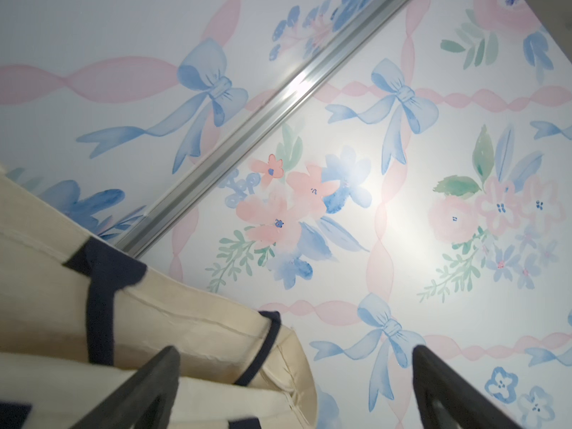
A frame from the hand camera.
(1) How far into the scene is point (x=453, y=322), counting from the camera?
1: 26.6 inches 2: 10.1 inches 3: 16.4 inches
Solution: 3: 16.4 inches
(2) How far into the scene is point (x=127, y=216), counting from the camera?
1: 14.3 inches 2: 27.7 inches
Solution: 1: 14.3 inches
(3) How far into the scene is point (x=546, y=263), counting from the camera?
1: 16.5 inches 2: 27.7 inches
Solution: 1: 16.5 inches
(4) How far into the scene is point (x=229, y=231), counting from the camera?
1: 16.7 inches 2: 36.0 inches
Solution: 1: 16.7 inches
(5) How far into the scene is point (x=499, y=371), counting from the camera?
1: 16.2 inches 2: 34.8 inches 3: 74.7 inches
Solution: 1: 16.2 inches
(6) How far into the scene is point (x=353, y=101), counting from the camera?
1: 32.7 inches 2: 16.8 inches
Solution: 2: 16.8 inches
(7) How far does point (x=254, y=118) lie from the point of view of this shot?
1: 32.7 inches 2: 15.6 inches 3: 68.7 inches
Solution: 2: 15.6 inches
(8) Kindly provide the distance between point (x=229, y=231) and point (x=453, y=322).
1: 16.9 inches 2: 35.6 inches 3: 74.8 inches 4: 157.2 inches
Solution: 1: 16.9 inches
